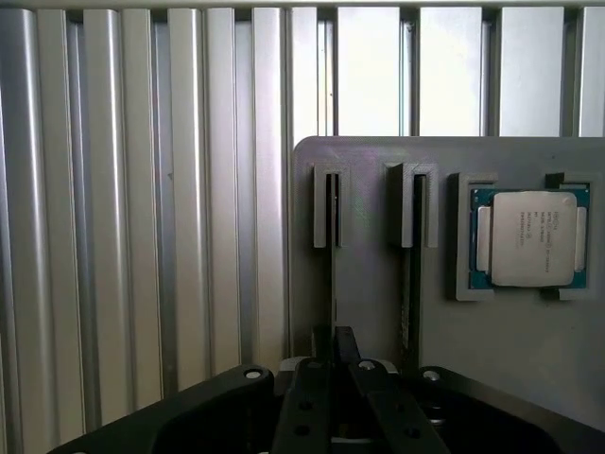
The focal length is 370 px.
- camera to the ram @ 332,283 distance pls
Use inches. No need to be exact.
- 7 inches.
- Is the camera more than 10 inches away from the grey holder @ 510,370? Write 1 for yes and 0 for no.
- 0
- What's the depth to the CPU @ 529,236, in inches? No need to be exact.
- 6 inches.
- Can you tell if the spot at pixel 170,205 is more than 4 inches away from the camera? Write 1 for yes and 0 for no.
- 1
- I'd like the distance from the camera to the spot at pixel 414,49. Use inches. No need to be exact.
- 7 inches.
- Find the real distance, not the image one, between the CPU @ 529,236 and the spot at pixel 170,205. Use inches. No need to be exact.
- 7 inches.
